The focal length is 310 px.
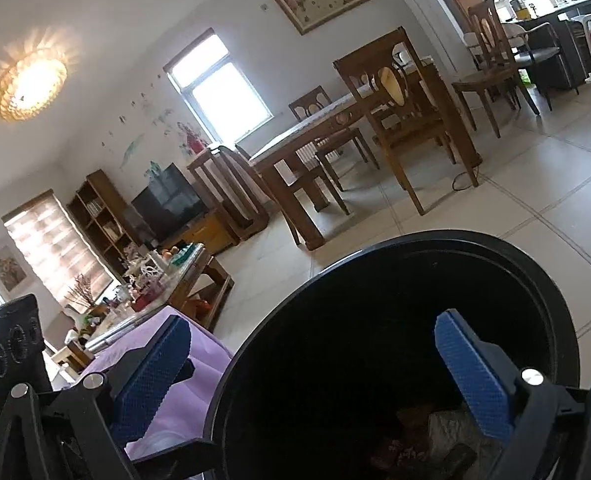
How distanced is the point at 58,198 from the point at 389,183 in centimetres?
482.9

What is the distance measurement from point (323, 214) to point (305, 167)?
439 millimetres

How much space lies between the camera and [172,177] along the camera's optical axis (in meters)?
3.552

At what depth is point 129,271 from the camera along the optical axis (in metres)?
2.524

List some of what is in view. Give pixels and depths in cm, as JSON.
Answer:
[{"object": "cluttered coffee table", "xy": [156, 281], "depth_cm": 219.2}]

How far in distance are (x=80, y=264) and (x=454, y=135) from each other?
15.832 feet

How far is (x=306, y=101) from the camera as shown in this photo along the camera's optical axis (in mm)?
3092

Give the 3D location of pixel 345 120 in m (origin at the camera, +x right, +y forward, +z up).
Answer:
(0.301, 1.780, 0.741)

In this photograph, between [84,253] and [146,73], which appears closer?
[146,73]

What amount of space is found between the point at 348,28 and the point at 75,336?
4554 millimetres

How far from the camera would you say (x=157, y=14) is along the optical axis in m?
2.831

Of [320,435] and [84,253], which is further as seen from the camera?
[84,253]

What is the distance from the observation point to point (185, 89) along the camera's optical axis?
3.352 m

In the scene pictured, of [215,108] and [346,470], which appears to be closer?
[346,470]

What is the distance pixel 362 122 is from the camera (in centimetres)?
289.1

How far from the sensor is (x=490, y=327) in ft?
0.674

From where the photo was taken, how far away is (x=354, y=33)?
279.6cm

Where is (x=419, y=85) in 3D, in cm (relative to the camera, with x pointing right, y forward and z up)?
(69.5, 148.2, 87.7)
